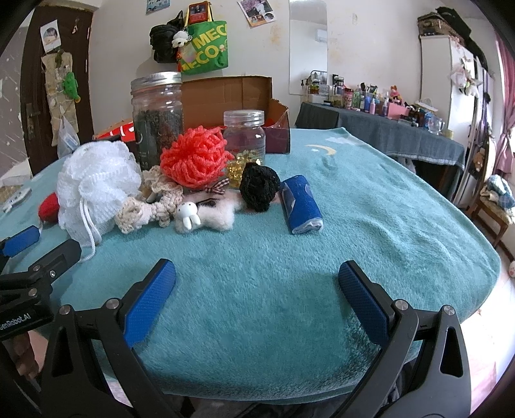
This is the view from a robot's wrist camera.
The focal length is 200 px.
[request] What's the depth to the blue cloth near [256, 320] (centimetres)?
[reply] around 8.7 cm
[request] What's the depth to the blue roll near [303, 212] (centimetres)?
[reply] around 14.7 cm
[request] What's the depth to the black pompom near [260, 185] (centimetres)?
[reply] around 16.1 cm
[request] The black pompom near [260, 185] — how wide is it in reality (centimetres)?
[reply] around 3.1 cm
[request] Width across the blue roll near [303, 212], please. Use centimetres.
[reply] around 2.5 cm
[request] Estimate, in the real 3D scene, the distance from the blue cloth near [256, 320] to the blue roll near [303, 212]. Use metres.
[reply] around 0.086 m
